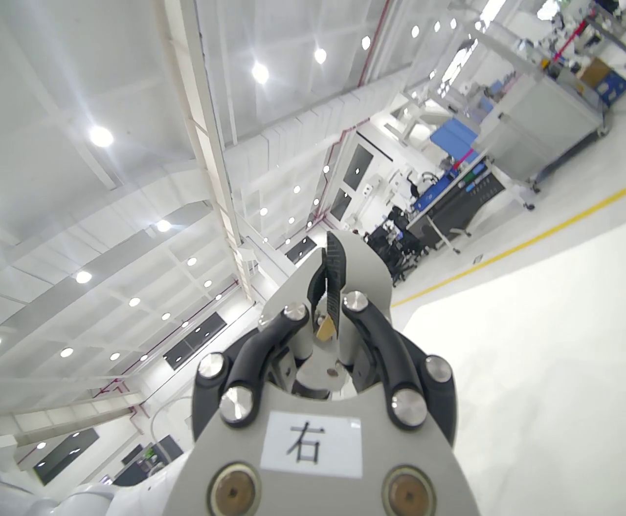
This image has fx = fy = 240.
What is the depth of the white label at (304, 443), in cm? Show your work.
Actual size ≈ 2.4 cm
Opposite edges: (264, 440), (361, 448)
Size in pixels = √((361 − 264)² + (448 − 440)²) = 97 px
Depth = focal length × actual size / size in pixels = 240 × 2.4 / 97 = 5.9 cm
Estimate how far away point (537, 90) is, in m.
2.02
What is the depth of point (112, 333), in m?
4.81
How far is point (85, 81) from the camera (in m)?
2.09
